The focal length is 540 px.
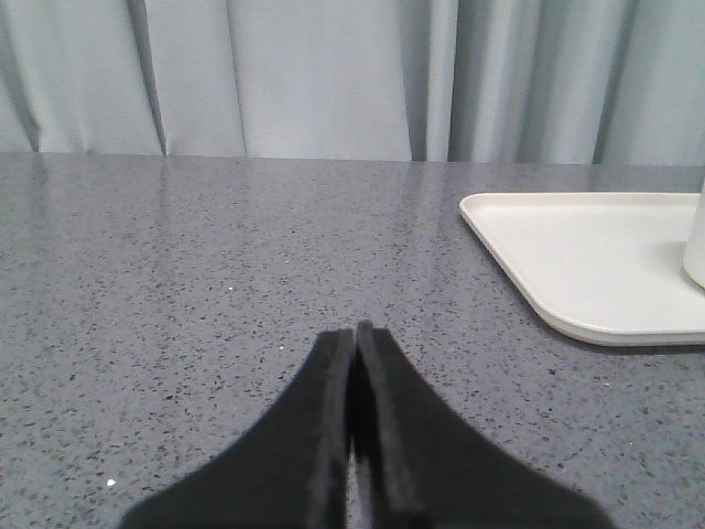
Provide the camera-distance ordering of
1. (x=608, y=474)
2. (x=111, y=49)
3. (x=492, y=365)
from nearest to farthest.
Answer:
(x=608, y=474)
(x=492, y=365)
(x=111, y=49)

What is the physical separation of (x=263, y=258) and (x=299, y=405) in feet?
0.937

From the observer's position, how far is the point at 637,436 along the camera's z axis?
0.218m

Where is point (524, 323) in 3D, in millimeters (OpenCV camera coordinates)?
(94, 46, 296)

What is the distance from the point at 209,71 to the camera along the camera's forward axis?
1.841 feet

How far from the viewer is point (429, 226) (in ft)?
1.402

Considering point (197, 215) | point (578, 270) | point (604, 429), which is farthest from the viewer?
point (197, 215)

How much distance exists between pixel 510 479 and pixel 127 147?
1.985 ft

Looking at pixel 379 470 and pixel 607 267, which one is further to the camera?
pixel 607 267

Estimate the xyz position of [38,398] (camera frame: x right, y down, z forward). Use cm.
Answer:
(-13.3, 6.7, 23.0)

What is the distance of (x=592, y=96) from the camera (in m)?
0.603

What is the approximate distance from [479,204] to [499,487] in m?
0.414

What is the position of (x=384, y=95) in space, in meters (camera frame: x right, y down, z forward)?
(0.034, -0.156, 0.584)

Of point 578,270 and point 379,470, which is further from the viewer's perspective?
point 578,270

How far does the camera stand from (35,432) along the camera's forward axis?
8.35 inches

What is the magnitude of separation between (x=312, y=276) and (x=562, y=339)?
0.493ft

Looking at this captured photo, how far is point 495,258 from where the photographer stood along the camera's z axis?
35.4cm

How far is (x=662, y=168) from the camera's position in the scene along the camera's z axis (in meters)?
0.620

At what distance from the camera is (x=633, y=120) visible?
634mm

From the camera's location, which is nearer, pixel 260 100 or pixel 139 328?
pixel 139 328

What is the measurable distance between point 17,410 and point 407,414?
0.209 metres

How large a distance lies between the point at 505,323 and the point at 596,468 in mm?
101

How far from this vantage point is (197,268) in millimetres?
348
